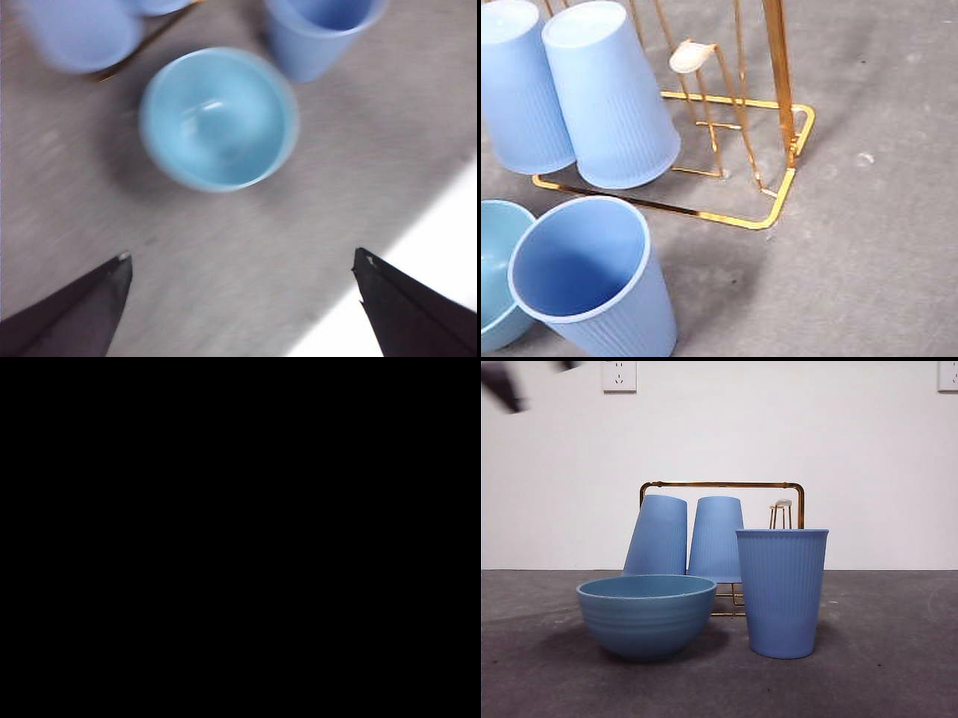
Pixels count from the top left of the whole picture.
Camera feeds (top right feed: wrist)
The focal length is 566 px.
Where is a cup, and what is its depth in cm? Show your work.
Pixel: (594, 283)
Edge pixels: (529, 227), (675, 321)
Span in the image = sqrt((675 - 529)^2 + (321 - 227)^2) = 174 px
Real span ≈ 10.8 cm
Distance from the camera = focal length * real span / span in the image = 566 * 10.8 / 174 = 35.1 cm
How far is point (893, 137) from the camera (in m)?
0.435
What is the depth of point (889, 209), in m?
0.401
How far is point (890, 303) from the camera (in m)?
0.364
